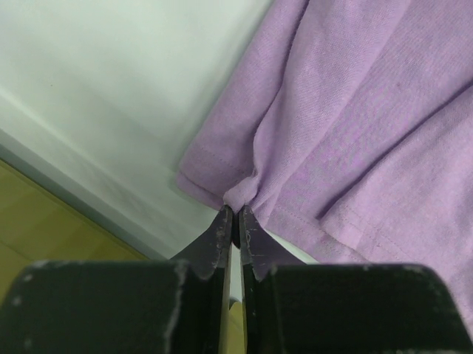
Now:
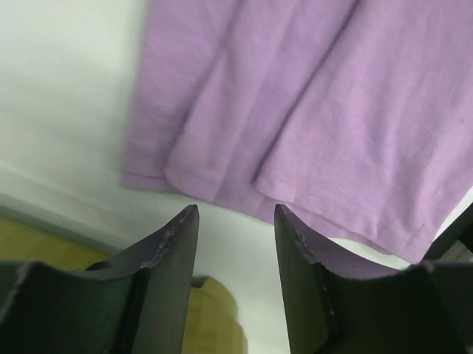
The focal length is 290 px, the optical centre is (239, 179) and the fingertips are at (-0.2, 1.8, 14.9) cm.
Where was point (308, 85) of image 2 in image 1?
[413, 131]
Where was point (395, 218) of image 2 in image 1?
[462, 293]
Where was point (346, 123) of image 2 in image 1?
[444, 181]
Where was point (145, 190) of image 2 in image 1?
[192, 198]
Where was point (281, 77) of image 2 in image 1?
[386, 114]
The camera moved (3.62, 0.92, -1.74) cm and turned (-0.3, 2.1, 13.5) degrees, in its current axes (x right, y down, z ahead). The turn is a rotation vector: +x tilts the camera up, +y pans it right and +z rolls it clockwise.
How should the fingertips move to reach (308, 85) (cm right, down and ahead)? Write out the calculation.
Match in image 1: (413, 131)
Lens distortion: small
Without the rotation = (413, 131) rotated by (0.3, -2.1, -13.5) degrees = (383, 93)
Shift in x = 383 - 308 = 75 px
Pixels from centre = 383 - 239 = 144 px
Depth = (focal length × move right - pixels from centre × move ahead) / shift = (290 × 3.62 - 144 × (-1.74)) / 75 = (1049.8 - (-250.56)) / 75 = 1300.36 / 75 = 17.3 cm
Right of the camera = (x - centre x) × depth / focal length = (308 - 239) × 17.3 / 290 = 4.1 cm
Down from the camera = (y - centre y) × depth / focal length = (85 - 179) × 17.3 / 290 = -5.6 cm
From the fingertips = (right, down, depth) - fingertips = (4.1, -5.6, 17.3) - (-0.2, 1.8, 14.9) = (4.3, -7.4, 2.4) cm
Would closing now pinch that exact spot? no
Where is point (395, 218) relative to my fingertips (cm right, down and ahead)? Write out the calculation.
Match in image 1: (462, 293)
Lens distortion: small
Without the rotation = (462, 293) rotated by (0.3, -2.1, -13.5) degrees = (465, 236)
Shift in x = 465 - 395 = 70 px
Pixels from centre = 465 - 239 = 226 px
Depth = (focal length × move right - pixels from centre × move ahead) / shift = (290 × 3.62 - 226 × (-1.74)) / 70 = (1049.8 - (-393.24)) / 70 = 1443.04 / 70 = 20.6 cm
Right of the camera ≈ 11.3 cm
Down from the camera ≈ 2.8 cm
From the fingertips = (right, down, depth) - fingertips = (11.3, 2.8, 20.6) - (-0.2, 1.8, 14.9) = (11.5, 1.0, 5.7) cm
Would closing now pinch that exact spot? no
